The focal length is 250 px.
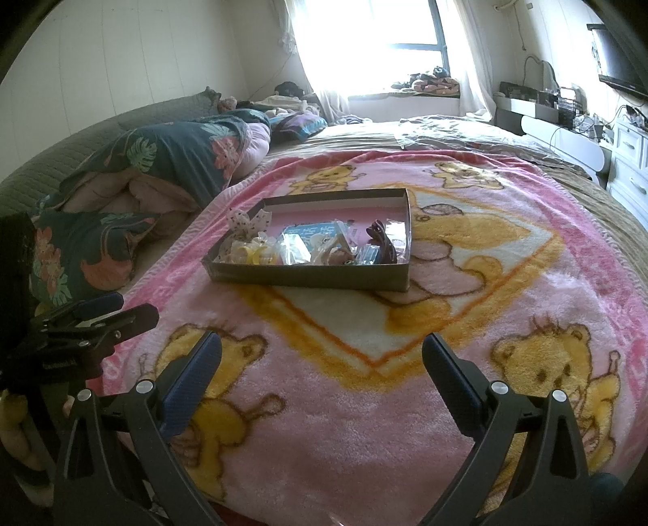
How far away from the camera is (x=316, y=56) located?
6.672 feet

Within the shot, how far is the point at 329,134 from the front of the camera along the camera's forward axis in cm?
132.1

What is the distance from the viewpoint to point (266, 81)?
2.274 metres

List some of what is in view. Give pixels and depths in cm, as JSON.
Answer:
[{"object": "shallow grey cardboard box", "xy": [308, 279], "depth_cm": 30.5}]

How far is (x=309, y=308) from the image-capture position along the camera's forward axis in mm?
286

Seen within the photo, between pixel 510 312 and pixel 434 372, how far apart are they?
19.6 centimetres

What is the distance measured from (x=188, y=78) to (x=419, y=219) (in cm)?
239.2

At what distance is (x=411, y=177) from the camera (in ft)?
1.836

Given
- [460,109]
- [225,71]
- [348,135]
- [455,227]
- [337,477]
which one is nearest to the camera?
[337,477]

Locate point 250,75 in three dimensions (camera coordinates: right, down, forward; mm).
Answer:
(-847, -2285, 2232)

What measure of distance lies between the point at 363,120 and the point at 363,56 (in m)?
0.935

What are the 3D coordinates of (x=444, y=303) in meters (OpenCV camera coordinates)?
(0.136, 0.041, 0.251)

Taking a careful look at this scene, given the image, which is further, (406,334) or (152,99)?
(152,99)

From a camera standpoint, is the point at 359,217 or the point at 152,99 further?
the point at 152,99

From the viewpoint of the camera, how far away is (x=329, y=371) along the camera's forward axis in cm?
21.0

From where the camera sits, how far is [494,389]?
6.1 centimetres

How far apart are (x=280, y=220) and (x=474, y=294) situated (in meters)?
0.378

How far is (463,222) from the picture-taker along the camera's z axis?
37.1cm
